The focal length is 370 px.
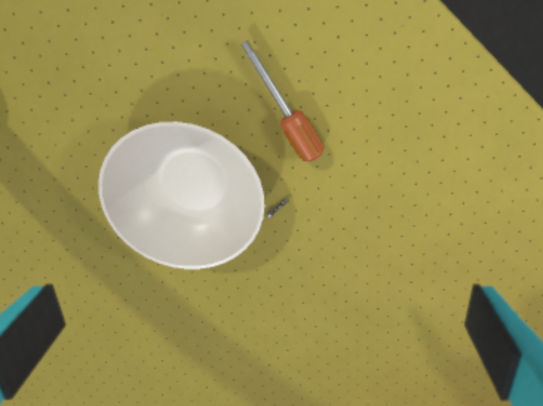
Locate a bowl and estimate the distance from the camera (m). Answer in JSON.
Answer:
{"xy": [181, 194], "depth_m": 0.368}

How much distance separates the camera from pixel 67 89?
0.33 meters

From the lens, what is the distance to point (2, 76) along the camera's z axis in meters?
0.33

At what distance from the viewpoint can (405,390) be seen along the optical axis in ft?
1.56

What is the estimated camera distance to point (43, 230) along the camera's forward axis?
410mm

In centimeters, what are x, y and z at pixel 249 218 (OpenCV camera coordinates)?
(-1.8, 1.1, 34.7)

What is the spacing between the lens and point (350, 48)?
28.6cm

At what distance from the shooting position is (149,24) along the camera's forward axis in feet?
0.97

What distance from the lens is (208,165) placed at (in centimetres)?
34.9

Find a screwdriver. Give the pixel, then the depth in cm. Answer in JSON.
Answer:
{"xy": [293, 119], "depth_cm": 29.9}

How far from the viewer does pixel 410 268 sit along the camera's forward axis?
38.9 cm
